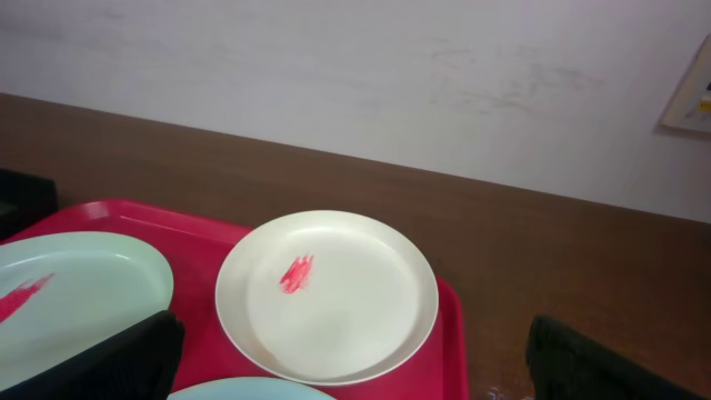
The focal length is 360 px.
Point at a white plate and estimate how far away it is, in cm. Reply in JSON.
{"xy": [329, 333], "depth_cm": 29.2}
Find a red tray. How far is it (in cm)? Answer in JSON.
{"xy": [193, 239], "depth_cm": 38.2}
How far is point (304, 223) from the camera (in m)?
0.374
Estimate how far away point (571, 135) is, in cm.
56.1
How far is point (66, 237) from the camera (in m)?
0.332
